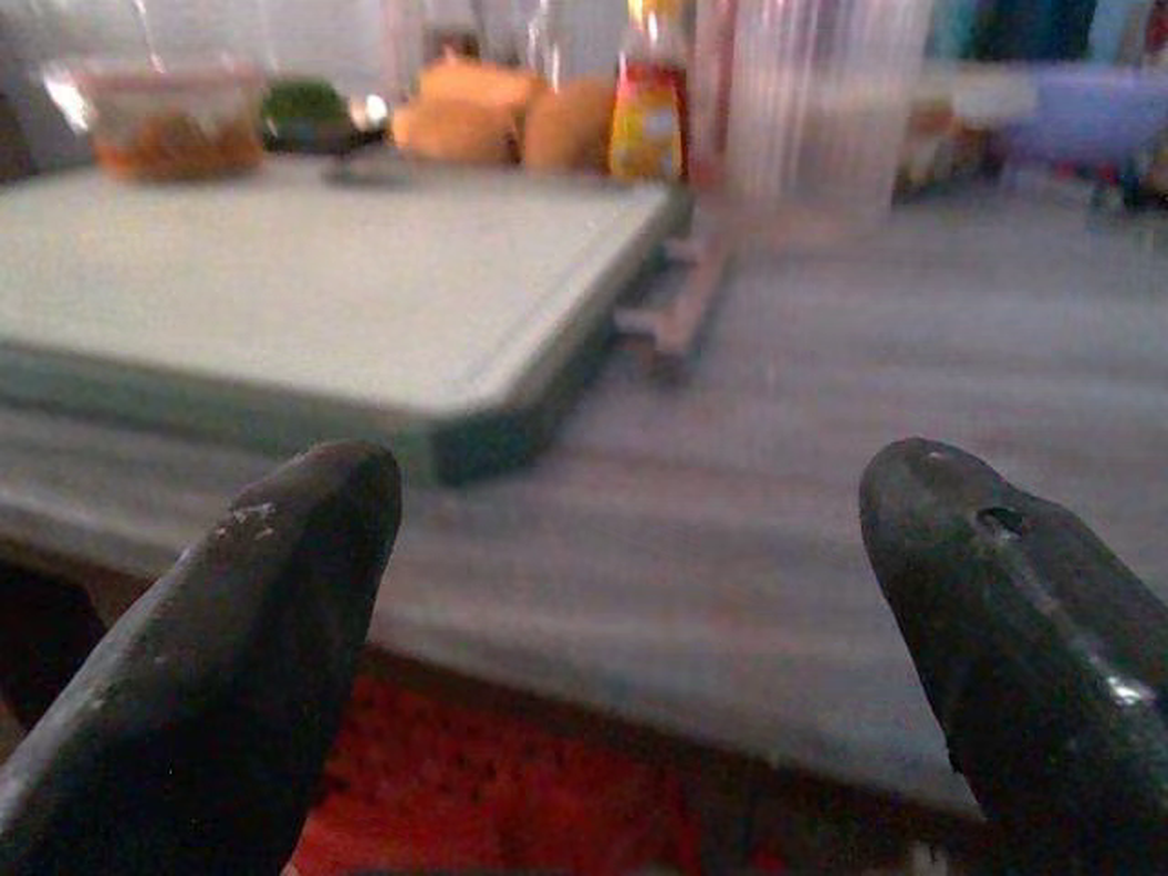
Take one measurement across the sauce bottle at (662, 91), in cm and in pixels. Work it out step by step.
Actual span ≈ 4.1 cm
Edges: (617, 91), (687, 91)
Apparent span = 687 - 617 = 70 px
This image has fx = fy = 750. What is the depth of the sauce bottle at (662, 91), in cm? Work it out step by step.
Distance from the camera = focal length × actual span / apparent span = 750 × 4.1 / 70 = 43.9 cm
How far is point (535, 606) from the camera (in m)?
0.171
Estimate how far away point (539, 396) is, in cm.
21.7
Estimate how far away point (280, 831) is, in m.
0.067
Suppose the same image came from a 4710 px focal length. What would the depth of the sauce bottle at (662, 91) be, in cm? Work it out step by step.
Distance from the camera = focal length × actual span / apparent span = 4710 × 4.1 / 70 = 275.9 cm
